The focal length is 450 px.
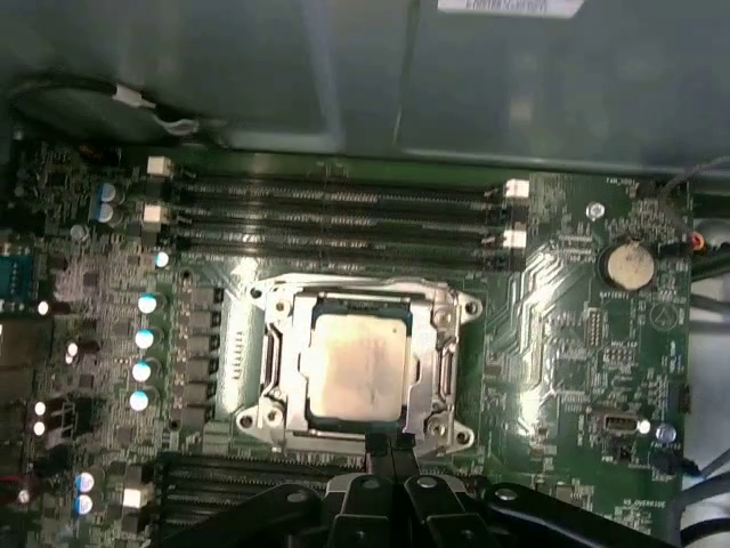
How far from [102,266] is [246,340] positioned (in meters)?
0.073

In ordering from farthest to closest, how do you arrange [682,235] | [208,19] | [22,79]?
[682,235], [22,79], [208,19]

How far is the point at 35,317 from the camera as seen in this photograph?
0.632ft

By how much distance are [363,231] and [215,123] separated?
77 mm

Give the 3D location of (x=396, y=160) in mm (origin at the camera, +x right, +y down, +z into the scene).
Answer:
(15, -52, 200)

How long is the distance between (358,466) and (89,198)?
0.168 metres

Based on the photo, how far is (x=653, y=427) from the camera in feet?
0.636

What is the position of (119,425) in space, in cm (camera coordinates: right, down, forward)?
(-10.7, 6.4, 19.7)

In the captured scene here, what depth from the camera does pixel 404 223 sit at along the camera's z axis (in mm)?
198

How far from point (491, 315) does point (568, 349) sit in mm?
37

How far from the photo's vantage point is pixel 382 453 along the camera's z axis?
0.470ft

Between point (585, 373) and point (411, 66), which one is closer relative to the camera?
point (411, 66)

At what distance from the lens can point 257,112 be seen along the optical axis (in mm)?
174

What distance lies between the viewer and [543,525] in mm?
97

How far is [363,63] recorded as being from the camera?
12.5 cm

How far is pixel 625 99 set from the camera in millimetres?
133

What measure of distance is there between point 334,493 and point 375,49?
11.4cm

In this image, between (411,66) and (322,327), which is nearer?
(411,66)

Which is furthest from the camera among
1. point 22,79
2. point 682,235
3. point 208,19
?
point 682,235

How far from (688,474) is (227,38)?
0.739ft

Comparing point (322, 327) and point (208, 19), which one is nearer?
point (208, 19)

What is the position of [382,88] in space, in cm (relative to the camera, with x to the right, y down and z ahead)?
(0.6, -5.9, 13.9)

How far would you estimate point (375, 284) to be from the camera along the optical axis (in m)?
0.196
